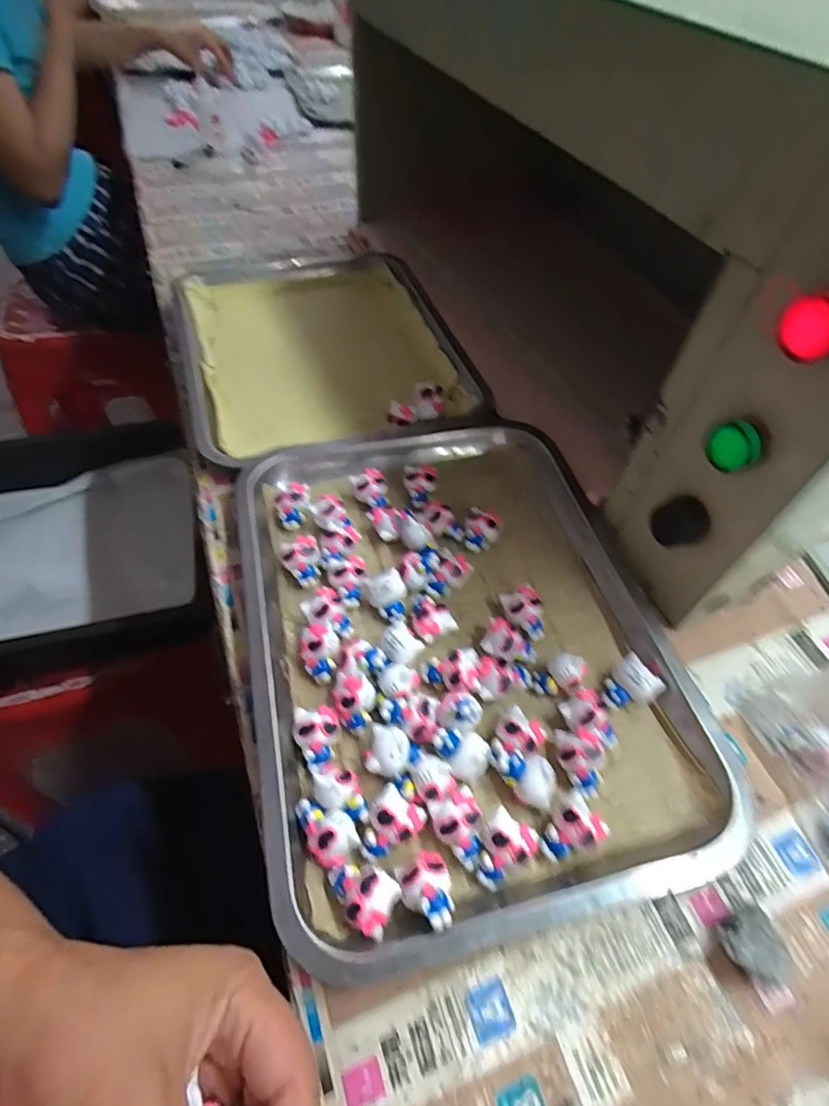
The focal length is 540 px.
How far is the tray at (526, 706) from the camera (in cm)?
36.5
